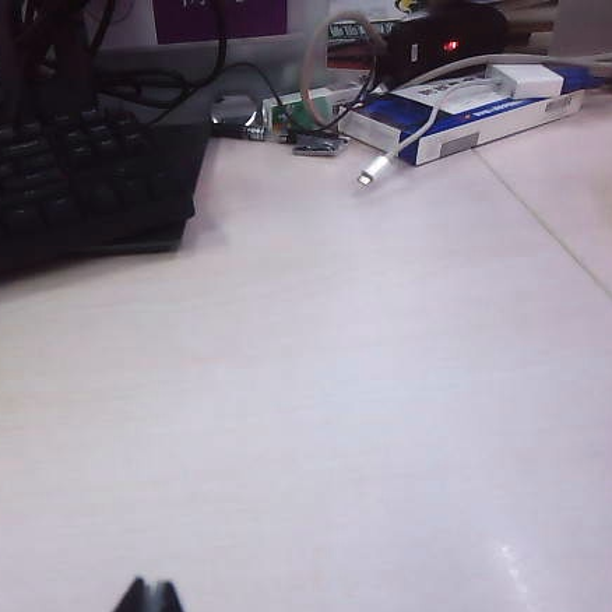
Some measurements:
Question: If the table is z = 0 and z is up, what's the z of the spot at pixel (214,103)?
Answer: Approximately 2.6 cm

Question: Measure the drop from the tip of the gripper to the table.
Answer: Approximately 12.2 cm

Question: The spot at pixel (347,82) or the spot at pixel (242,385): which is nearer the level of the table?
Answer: The spot at pixel (242,385)

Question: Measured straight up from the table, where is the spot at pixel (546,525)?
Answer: Approximately 0.0 cm

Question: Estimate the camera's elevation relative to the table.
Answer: Approximately 20.9 cm

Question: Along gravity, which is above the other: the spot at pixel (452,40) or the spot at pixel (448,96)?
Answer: The spot at pixel (452,40)

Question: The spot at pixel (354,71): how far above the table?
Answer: Approximately 3.0 cm

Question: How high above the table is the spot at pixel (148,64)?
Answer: Approximately 6.5 cm

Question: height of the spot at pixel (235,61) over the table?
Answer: Approximately 5.9 cm

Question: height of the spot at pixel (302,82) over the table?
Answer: Approximately 4.1 cm

